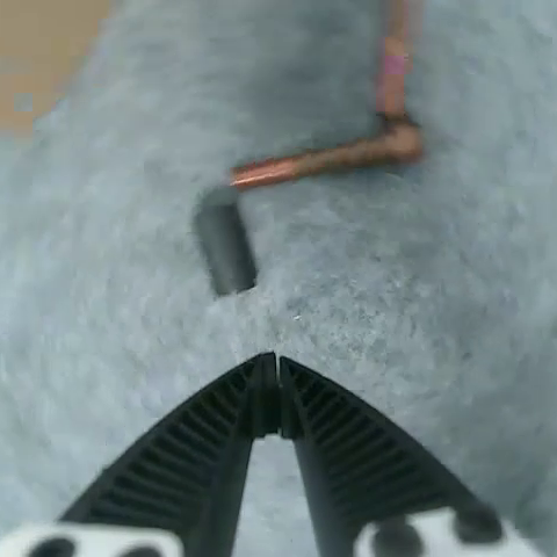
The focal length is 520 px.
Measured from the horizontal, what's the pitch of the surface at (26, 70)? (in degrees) 88
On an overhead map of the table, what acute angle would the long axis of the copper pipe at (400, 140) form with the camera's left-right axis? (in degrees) 9
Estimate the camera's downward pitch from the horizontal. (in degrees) 77
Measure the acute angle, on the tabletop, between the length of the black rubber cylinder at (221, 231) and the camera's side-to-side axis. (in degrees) 74
